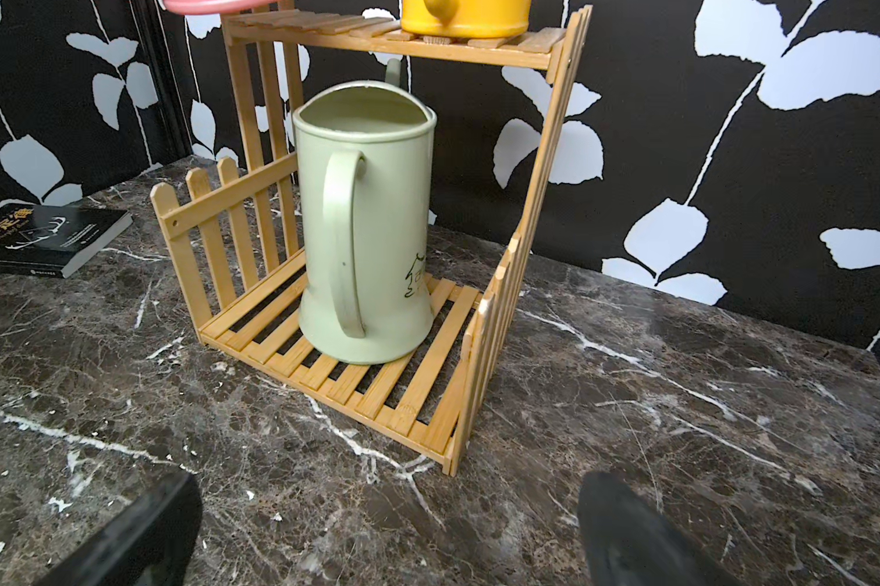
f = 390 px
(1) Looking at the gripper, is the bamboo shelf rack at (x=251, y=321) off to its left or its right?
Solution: left
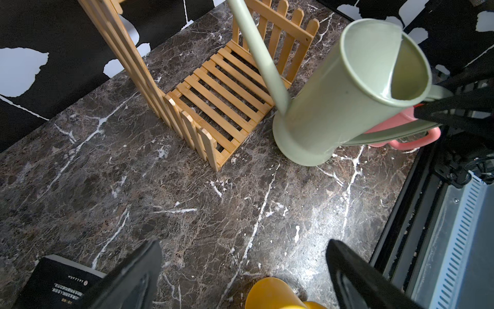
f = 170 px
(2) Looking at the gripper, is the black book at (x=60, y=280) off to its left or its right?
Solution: left
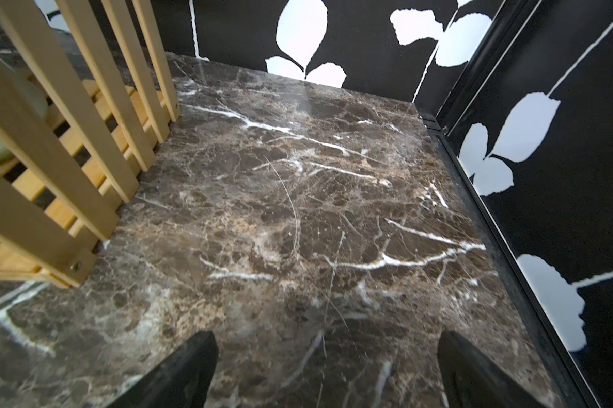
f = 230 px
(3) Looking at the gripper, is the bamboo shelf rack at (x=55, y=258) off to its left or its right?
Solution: left
